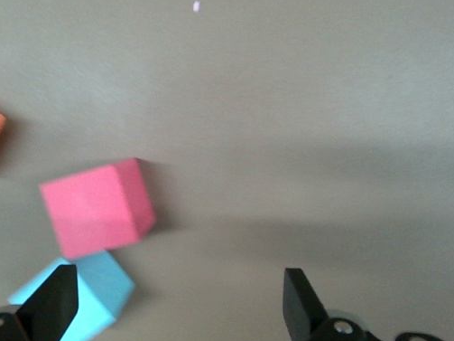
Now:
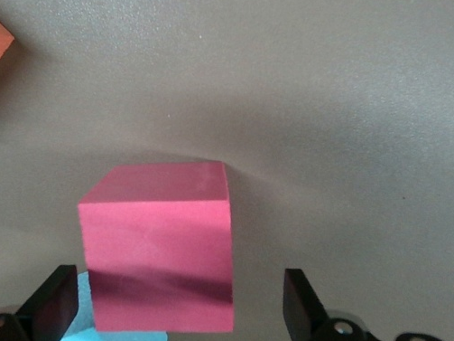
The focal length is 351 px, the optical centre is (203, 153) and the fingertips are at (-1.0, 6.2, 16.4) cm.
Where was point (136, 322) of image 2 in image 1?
[84, 241]
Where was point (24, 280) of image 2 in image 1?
[31, 262]
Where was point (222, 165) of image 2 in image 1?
[132, 157]
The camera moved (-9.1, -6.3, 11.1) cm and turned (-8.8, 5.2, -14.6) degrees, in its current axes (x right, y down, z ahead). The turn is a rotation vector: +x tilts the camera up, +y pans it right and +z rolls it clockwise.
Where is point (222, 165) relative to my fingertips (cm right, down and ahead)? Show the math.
Match in image 1: (132, 157)
Lens distortion: small
Without the rotation = (132, 157) rotated by (8.8, -5.2, 14.6) degrees = (105, 80)
Disparity in x = 105 - 222 = -117 px
Pixels from centre = 105 - 203 = -98 px
Depth = (focal length · move right - pixels from centre · move ahead) / disparity = (351 · (-9.1) - (-98) · 11.1) / (-117) = (-3194.1 - (-1087.8)) / (-117) = -2106.3 / (-117) = 18.0 cm
Right of the camera = (x - centre x) · depth / focal length = (222 - 203) · 18.0 / 351 = 1.0 cm
Down from the camera = (y - centre y) · depth / focal length = (165 - 153) · 18.0 / 351 = 0.6 cm
Offset = (right, down, depth) - fingertips = (1.0, 0.6, 18.0) - (-1.0, 6.2, 16.4) = (2.0, -5.6, 1.6) cm
Would the fingertips close on that exact spot? no
